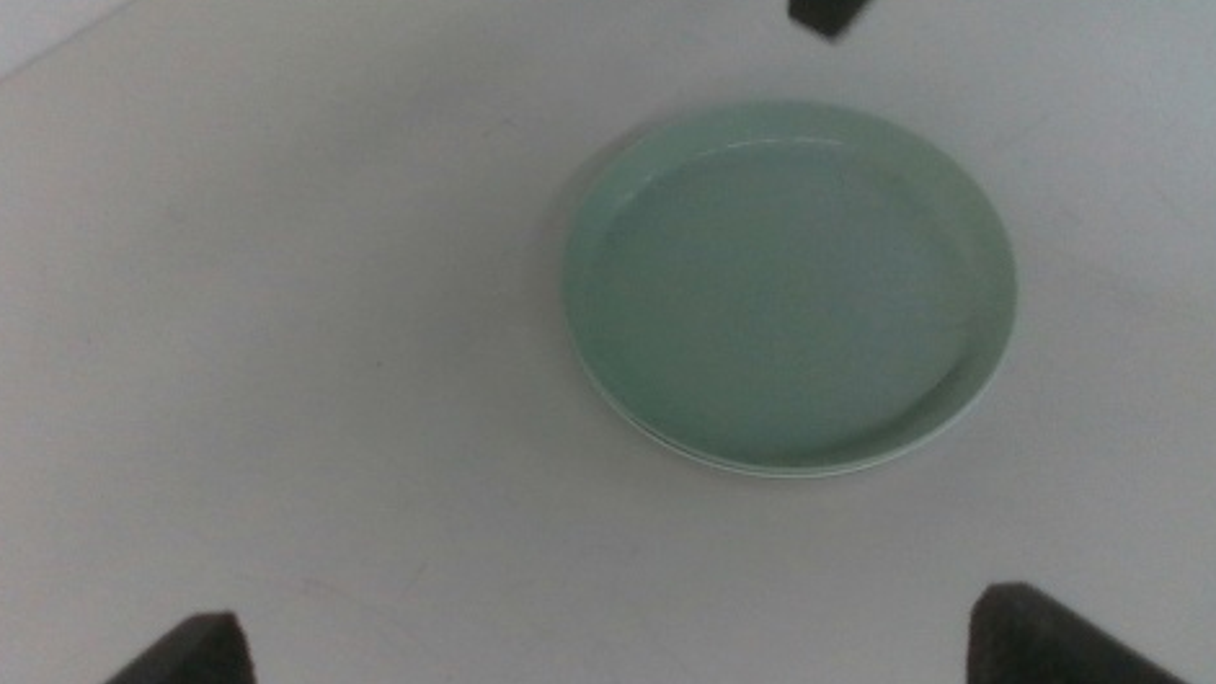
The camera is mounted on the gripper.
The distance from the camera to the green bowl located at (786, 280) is 20.7 in.
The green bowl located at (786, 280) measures 7.7 in across.
